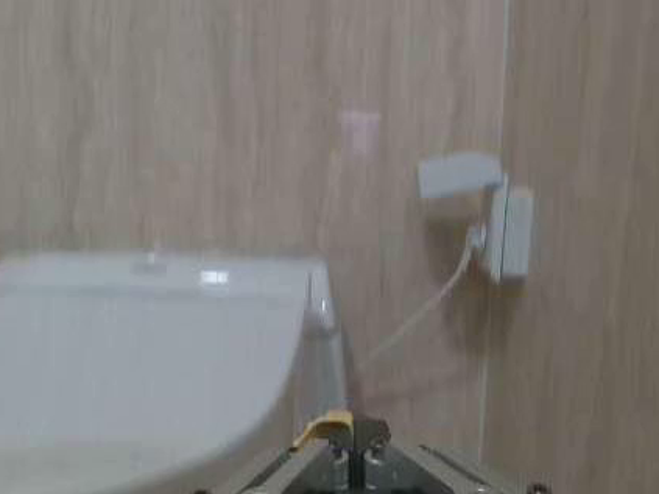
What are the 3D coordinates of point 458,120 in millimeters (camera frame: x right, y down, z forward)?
(208, -151, 807)

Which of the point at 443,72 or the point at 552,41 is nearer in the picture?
the point at 552,41

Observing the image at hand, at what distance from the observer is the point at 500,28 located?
2.639 feet

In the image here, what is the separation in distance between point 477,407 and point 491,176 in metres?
0.287

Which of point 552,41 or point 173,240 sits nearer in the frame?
point 552,41

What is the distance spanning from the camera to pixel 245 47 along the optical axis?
2.638ft

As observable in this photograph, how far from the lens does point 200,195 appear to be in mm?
804

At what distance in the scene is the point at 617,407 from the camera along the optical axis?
438mm

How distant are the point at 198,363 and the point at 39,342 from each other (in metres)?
0.154

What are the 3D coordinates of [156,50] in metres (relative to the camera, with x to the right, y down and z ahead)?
(-0.270, -0.231, 0.800)

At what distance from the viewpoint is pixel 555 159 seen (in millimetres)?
605

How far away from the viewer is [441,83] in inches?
31.82

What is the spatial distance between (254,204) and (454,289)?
13.17 inches

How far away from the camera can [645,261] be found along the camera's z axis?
41.4 centimetres

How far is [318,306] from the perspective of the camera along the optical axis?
0.637 meters

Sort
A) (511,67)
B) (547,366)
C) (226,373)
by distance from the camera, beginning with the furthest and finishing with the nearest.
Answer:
(511,67) > (547,366) > (226,373)

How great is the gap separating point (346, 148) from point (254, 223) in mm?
172

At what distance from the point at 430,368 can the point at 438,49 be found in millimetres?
380

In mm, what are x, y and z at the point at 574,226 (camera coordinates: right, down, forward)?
(268, -17, 545)

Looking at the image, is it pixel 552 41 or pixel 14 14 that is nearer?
pixel 552 41

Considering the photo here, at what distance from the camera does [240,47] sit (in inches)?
31.65

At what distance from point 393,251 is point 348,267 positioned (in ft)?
0.248

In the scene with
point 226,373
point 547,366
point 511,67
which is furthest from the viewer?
point 511,67
